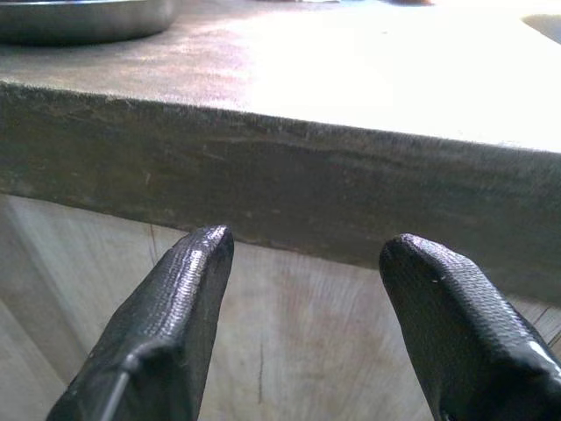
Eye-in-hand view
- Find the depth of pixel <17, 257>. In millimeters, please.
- About 329 mm from the camera.
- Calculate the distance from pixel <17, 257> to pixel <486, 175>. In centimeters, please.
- Around 37.9 cm.
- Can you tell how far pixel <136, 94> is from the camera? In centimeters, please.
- Somewhere near 16.6 cm.
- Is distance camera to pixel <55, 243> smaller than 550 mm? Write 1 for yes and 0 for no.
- 1
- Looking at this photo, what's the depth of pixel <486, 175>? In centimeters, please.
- Close to 13.8 cm.
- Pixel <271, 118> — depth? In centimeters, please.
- Close to 14.9 cm.
